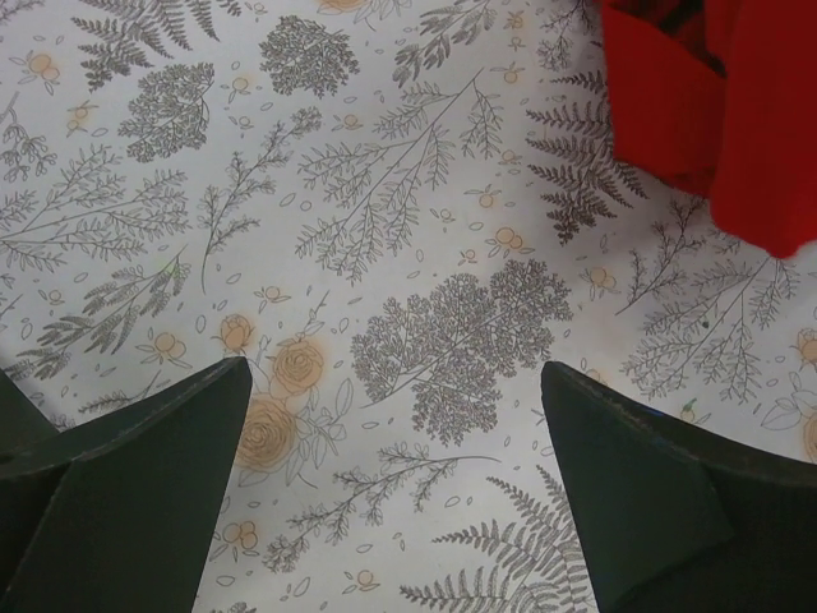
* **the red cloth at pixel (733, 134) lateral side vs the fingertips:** right
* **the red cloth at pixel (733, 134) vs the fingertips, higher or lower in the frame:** higher
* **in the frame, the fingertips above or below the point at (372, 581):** above
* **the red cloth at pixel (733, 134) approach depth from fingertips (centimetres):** 9.8
